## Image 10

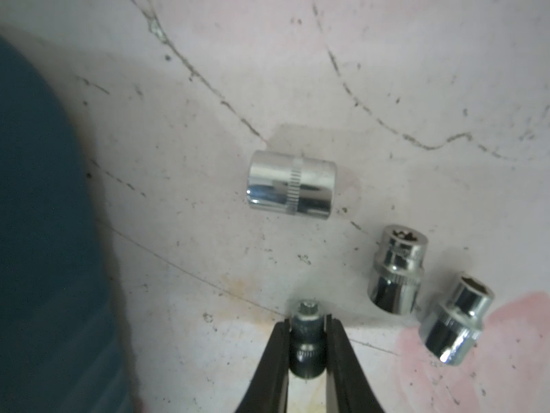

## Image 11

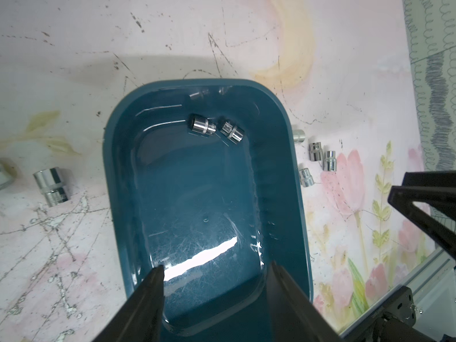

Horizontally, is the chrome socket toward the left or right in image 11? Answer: left
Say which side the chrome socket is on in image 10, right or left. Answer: right
